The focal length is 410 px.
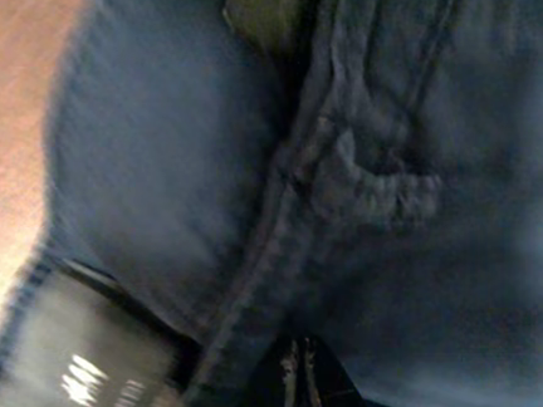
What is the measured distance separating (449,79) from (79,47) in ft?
0.276

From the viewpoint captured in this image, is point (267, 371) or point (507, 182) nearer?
point (267, 371)

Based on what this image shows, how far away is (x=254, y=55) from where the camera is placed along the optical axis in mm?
94

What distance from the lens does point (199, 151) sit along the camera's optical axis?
95 mm

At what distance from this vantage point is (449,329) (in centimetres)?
10.1

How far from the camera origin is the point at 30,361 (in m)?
0.092

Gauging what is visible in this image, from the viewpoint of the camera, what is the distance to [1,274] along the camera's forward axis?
9.1 cm

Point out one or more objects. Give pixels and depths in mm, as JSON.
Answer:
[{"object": "shorts", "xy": [498, 175], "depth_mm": 98}, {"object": "dark label", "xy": [83, 387], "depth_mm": 93}]

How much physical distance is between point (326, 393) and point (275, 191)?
4.6cm

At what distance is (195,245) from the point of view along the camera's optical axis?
0.315 feet

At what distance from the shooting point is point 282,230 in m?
0.095

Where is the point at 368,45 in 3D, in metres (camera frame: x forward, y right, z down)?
(0.095, 0.023, -0.037)

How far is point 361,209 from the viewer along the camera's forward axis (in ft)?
0.314

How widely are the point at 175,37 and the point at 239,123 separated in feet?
0.075

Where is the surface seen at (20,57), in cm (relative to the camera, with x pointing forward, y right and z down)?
(8.8, -5.2, -3.0)

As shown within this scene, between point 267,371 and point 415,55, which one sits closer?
point 267,371

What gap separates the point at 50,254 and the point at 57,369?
0.026m
